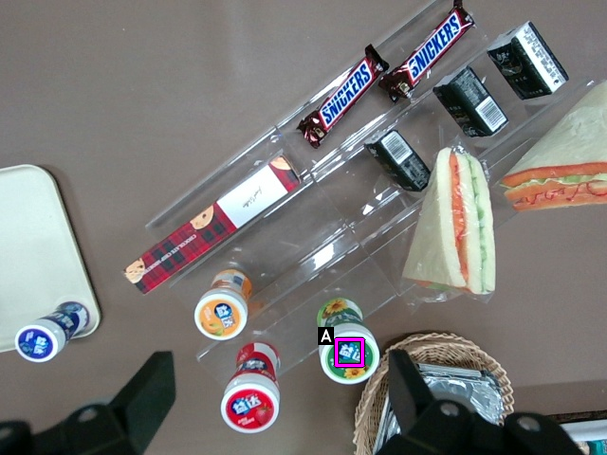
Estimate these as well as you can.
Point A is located 7.6 inches from the end effector's fingertips.
